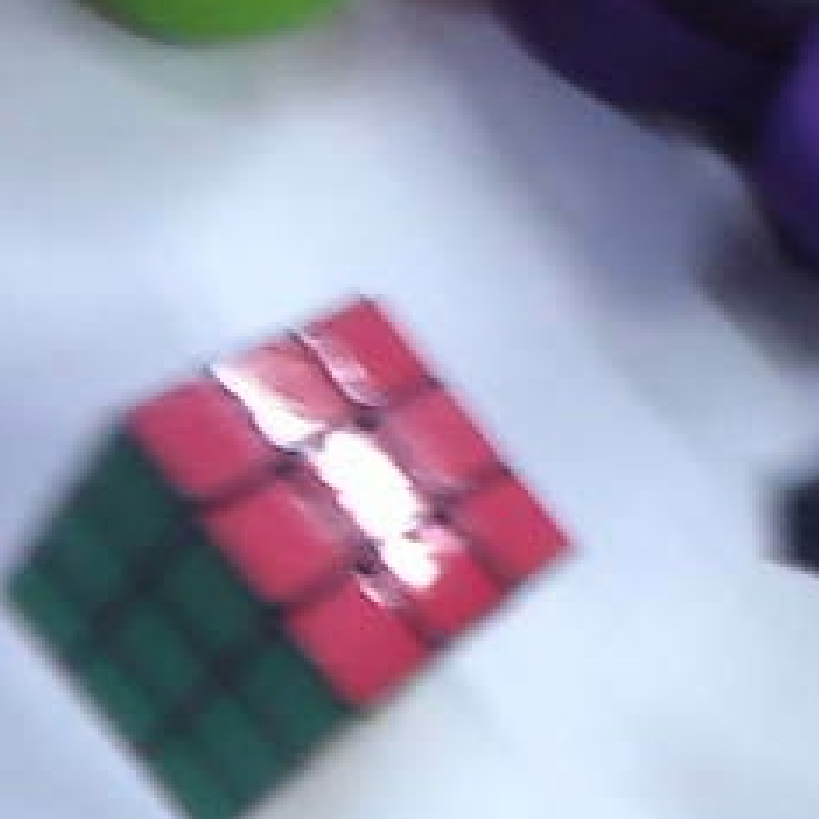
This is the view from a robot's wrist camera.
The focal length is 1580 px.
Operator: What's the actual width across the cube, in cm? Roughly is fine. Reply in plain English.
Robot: It measures about 8 cm.
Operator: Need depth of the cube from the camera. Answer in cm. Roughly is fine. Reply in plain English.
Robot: 24 cm or so.
